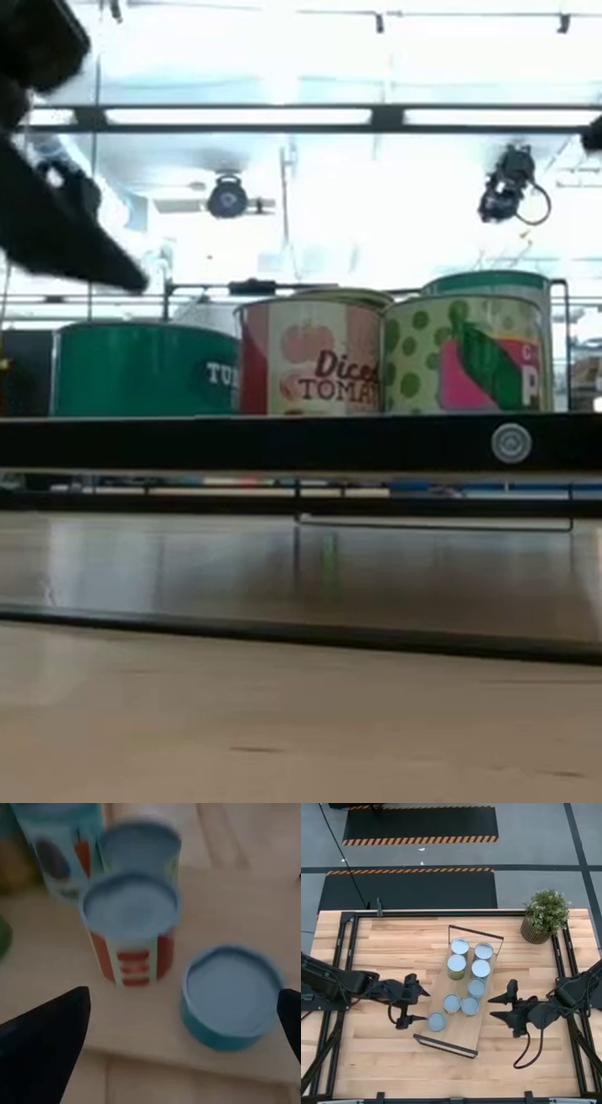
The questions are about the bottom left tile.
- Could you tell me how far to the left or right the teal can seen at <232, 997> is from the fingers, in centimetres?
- 3.3 cm right.
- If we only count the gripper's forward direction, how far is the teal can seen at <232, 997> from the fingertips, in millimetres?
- Around 63 mm to go.
